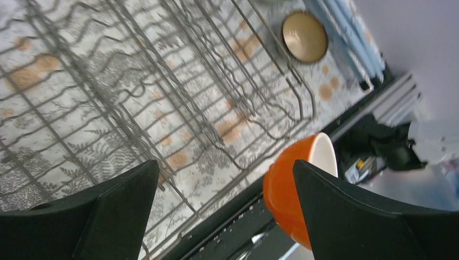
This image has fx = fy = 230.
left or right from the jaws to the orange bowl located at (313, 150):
Right.
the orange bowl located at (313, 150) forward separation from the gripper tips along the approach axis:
1.9 in.
